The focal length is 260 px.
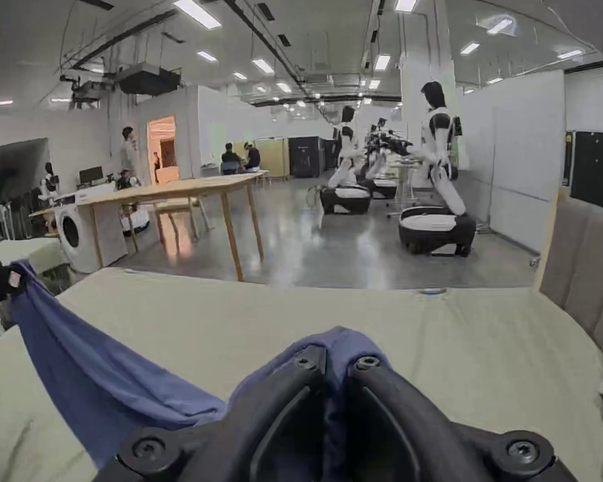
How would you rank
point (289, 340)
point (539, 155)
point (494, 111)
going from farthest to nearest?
point (494, 111) > point (539, 155) > point (289, 340)

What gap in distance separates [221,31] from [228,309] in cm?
828.0

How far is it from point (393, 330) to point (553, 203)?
2.284 feet

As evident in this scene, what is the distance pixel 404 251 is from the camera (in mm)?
2261

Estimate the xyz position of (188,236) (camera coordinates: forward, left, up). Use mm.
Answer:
(3240, 1508, 54)

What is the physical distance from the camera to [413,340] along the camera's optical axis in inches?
22.03

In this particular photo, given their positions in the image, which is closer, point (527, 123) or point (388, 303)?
point (388, 303)

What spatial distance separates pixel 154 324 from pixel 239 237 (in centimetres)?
243.3

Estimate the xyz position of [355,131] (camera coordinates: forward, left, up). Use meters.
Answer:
(3.288, -0.717, 1.517)

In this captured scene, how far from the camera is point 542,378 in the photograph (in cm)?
32.7

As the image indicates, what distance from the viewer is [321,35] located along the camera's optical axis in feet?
20.957

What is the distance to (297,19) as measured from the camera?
18.382ft

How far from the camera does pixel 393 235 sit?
8.755 ft

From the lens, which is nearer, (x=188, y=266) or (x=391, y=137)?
(x=391, y=137)

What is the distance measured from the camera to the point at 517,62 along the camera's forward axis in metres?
4.807

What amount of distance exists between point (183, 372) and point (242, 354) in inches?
5.95

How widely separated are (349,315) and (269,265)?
1.606m

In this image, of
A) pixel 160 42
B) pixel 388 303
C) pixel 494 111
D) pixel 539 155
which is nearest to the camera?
pixel 388 303

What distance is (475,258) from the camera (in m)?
1.930

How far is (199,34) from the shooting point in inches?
226.58

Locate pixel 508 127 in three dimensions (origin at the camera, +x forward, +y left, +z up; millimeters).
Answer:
(1895, -2096, 1206)

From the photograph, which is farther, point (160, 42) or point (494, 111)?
point (160, 42)

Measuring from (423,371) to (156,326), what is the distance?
2.415ft
